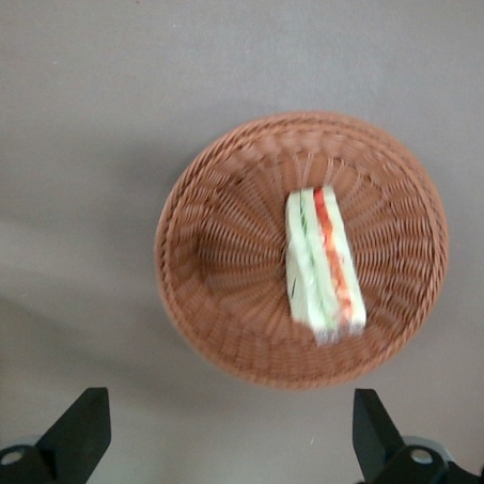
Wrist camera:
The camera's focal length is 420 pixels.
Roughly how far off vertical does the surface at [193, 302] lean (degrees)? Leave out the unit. 29
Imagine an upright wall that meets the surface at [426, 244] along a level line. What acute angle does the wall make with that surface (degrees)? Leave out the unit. 29
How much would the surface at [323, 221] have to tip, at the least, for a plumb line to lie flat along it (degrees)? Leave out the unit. 37
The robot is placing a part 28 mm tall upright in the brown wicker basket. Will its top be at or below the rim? yep
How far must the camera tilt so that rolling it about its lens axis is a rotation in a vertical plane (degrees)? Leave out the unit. 73
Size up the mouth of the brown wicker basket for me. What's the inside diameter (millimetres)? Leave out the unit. 273
